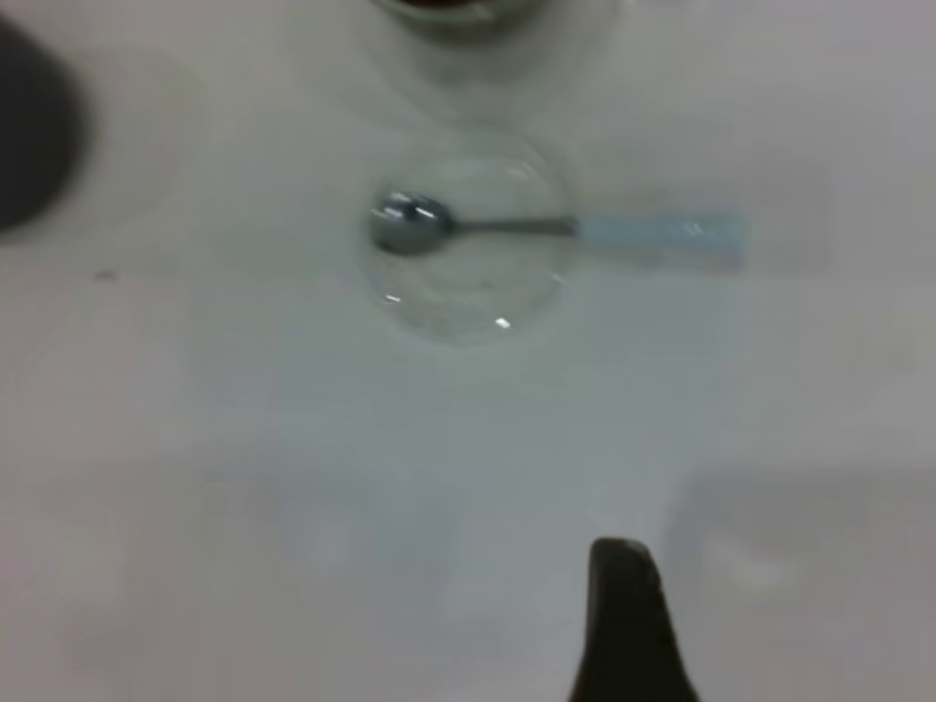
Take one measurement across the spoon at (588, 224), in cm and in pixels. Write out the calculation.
Real span ≈ 14.6 cm
Endpoints: (372, 223), (743, 225)
Span in the image = sqrt((743 - 372)^2 + (225 - 223)^2) = 371 px
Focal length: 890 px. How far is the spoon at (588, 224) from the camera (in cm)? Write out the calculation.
Distance from the camera = focal length * real span / span in the image = 890 * 14.6 / 371 = 35.0 cm
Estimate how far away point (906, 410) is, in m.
0.315
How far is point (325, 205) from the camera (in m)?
0.370
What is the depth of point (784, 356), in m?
0.326
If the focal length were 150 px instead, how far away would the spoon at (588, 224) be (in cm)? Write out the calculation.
Distance from the camera = focal length * real span / span in the image = 150 * 14.6 / 371 = 5.9 cm
